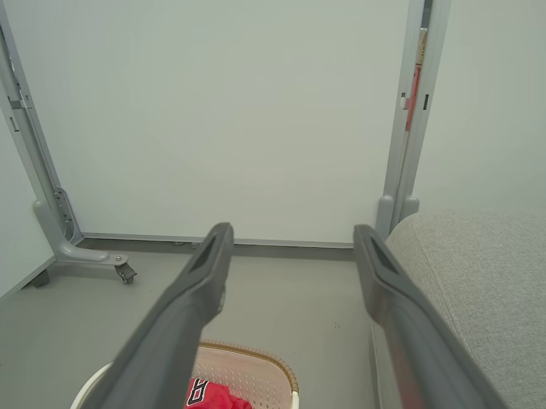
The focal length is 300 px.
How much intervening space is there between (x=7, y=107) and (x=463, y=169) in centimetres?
112.3

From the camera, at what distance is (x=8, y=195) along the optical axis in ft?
2.37

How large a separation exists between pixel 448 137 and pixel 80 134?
96.7cm

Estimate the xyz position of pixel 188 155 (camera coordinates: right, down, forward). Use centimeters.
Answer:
(-23.0, -13.3, 82.7)

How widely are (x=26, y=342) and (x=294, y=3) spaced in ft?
3.26

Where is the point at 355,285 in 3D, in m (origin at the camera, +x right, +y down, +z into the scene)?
(0.229, 0.226, 0.829)

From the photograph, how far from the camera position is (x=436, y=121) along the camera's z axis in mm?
712

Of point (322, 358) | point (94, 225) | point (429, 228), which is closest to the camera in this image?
point (429, 228)

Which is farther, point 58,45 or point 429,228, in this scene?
point 58,45

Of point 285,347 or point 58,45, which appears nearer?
point 285,347

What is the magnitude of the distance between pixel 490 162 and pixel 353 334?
1.795 feet

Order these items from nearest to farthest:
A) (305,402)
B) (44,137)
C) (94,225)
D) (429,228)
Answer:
1. (429,228)
2. (305,402)
3. (44,137)
4. (94,225)

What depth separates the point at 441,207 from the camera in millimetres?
797

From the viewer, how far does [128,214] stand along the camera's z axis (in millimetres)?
934

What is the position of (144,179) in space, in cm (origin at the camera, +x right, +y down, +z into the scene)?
(-36.9, -7.0, 87.4)

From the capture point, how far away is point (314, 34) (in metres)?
0.67

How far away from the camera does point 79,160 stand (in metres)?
0.87

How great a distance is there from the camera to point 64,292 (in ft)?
2.81

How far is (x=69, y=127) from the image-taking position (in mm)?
833

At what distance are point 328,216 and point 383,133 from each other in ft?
0.88

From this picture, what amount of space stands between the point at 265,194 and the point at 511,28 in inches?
26.71

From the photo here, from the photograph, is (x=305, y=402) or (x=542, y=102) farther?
(x=542, y=102)

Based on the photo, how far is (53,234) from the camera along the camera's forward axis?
0.83 meters
